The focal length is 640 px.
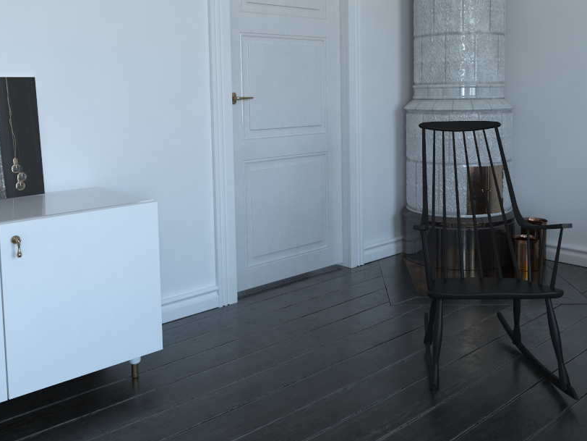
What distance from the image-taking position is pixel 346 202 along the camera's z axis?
13.6ft

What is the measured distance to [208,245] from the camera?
136 inches

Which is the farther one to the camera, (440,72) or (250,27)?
(440,72)

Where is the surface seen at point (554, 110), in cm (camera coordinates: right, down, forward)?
(172, -72, 409)

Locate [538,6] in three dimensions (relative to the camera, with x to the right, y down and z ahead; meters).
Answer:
(1.63, -1.41, 4.05)

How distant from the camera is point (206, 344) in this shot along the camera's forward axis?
306 cm

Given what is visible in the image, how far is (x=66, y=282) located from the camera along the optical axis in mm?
2386

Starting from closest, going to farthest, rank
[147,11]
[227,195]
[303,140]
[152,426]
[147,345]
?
[152,426]
[147,345]
[147,11]
[227,195]
[303,140]

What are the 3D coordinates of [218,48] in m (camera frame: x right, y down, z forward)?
(-0.40, -0.90, 3.29)

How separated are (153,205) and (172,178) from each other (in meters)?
0.70

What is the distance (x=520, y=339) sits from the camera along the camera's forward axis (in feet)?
9.44

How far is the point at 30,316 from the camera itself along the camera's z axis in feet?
7.61

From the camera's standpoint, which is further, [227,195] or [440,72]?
[440,72]

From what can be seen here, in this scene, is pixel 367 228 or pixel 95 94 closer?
pixel 95 94

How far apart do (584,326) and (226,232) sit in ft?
6.14

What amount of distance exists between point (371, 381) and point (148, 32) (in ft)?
6.23

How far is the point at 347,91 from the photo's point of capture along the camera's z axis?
400 cm

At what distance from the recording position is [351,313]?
11.2ft

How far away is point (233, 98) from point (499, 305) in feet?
6.00

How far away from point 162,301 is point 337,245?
1337mm

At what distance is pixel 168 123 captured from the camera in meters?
3.19

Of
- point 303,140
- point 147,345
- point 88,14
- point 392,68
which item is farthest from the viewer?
point 392,68

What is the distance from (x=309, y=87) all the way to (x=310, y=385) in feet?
6.29
